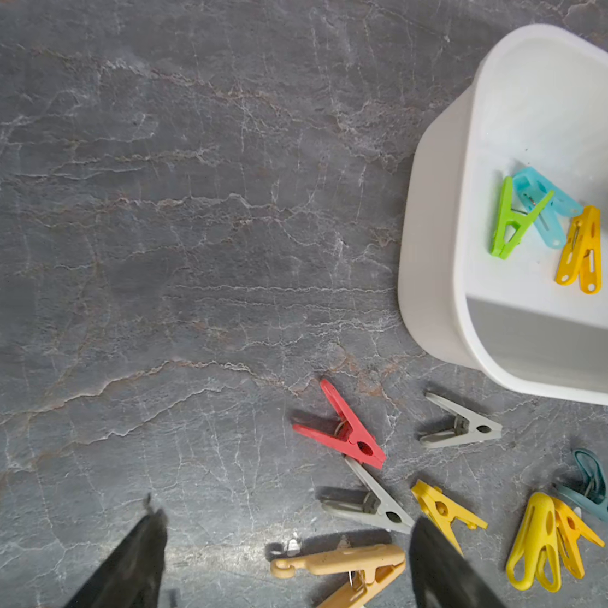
From this camera angle, which side of the blue clothespin at [531, 183] should you avoid searching to find the grey clothespin at [378, 511]: right or left? Answer: Right
Suppose someone mistakenly exchanged the positions of the grey clothespin at [378, 511] and the blue clothespin at [531, 183]. Would the blue clothespin at [531, 183] end up on the right or left of the grey clothespin at [378, 511] from this camera's view? Answer: Left
